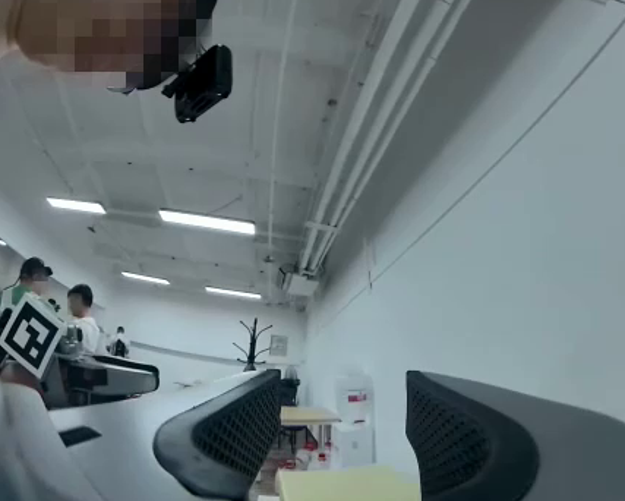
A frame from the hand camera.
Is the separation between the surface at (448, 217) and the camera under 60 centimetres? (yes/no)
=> No
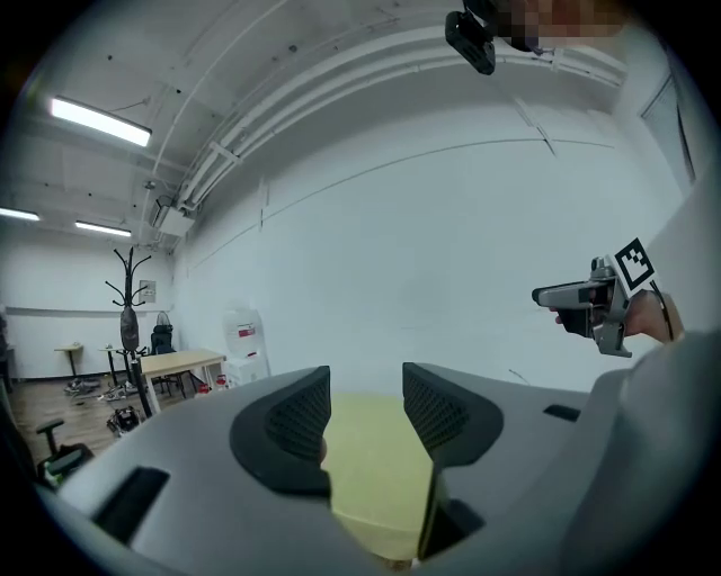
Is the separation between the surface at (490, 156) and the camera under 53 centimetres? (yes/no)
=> No
